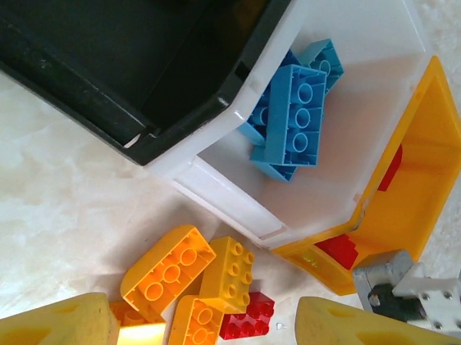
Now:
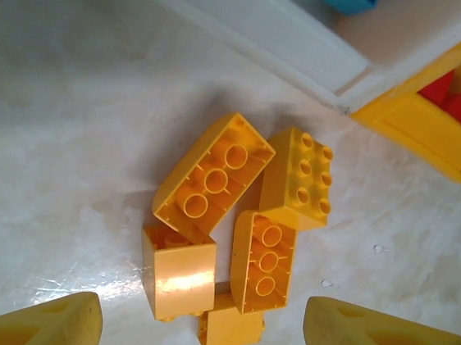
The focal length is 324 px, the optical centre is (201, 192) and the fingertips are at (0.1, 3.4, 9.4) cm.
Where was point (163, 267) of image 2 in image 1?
[124, 340]
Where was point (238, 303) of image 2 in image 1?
out of view
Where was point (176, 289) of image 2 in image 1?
out of view
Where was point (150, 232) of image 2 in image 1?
[113, 308]
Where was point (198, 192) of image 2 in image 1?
[157, 281]
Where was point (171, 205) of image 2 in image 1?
[136, 290]
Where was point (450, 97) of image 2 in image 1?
[334, 249]
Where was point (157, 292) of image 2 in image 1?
out of view
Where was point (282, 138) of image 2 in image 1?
[221, 244]
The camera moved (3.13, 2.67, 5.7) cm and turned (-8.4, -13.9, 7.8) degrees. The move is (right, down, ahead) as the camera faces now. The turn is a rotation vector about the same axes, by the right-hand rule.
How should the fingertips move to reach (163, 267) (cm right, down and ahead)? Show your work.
Match in image 1: (124, 340)
Lens distortion: small
Without the rotation = (124, 340) rotated by (8.4, 13.9, -7.8) degrees = (222, 287)
Shift in x = 222 - 163 = 59 px
Pixels from centre = 222 - 201 = 21 px
Depth = (focal length * move right - pixels from centre * move ahead) / shift = (324 * 3.13 - 21 * 5.7) / 59 = (1014.12 - 119.7) / 59 = 894.42 / 59 = 15.2 cm
Right of the camera = (x - centre x) * depth / focal length = (163 - 201) * 15.2 / 324 = -1.8 cm
Down from the camera = (y - centre y) * depth / focal length = (267 - 192) * 15.2 / 324 = 3.5 cm
Offset = (right, down, depth) - fingertips = (-1.8, 3.5, 15.2) - (0.1, 3.4, 9.4) = (-1.9, 0.1, 5.8) cm
Would the fingertips close on that exact spot? no
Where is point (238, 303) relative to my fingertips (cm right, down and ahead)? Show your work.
Match in image 1: out of view, so can't triangulate
Depth by eye ~ 18.9 cm
Right of the camera = (x - centre x) * depth / focal length = (238 - 201) * 18.9 / 324 = 2.2 cm
Down from the camera = (y - centre y) * depth / focal length = (303 - 192) * 18.9 / 324 = 6.5 cm
Offset = (right, down, depth) - fingertips = (2.2, 6.5, 18.9) - (0.1, 3.4, 9.4) = (2.1, 3.1, 9.5) cm
Would the fingertips close on that exact spot? no
